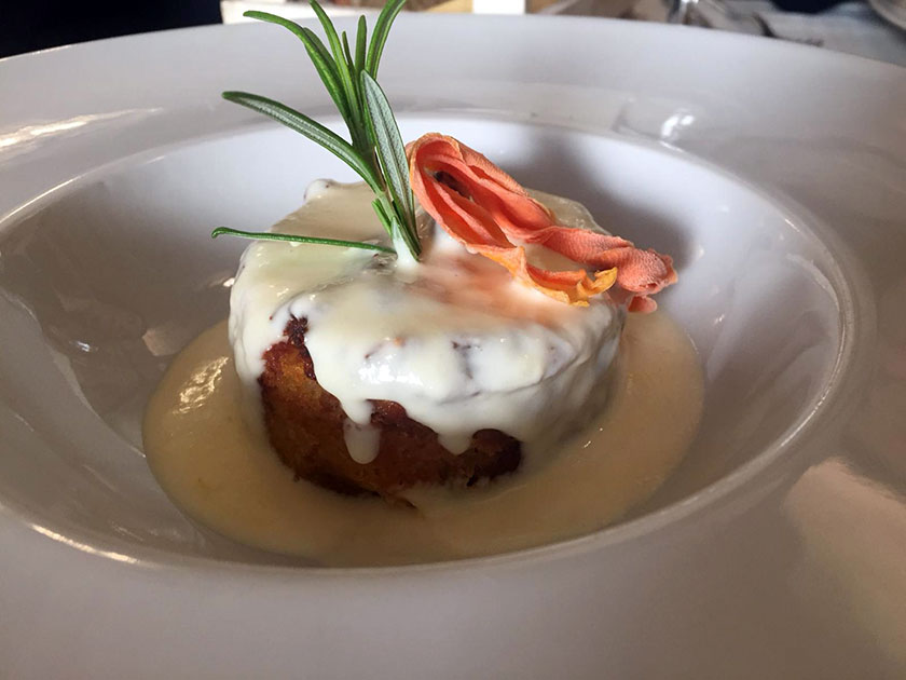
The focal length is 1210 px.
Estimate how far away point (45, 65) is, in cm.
26.6
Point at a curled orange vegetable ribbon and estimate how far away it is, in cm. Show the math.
Pixel: (526, 221)
Endpoints: (406, 150), (656, 303)
Apparent span = sqrt((656 - 406)^2 + (303 - 150)^2) = 293 px
Physical span: about 5.0 cm
Distance = focal length * physical span / apparent span = 1210 * 5.0 / 293 = 20.6 cm
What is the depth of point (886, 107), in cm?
23.7
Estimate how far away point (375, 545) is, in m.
0.20
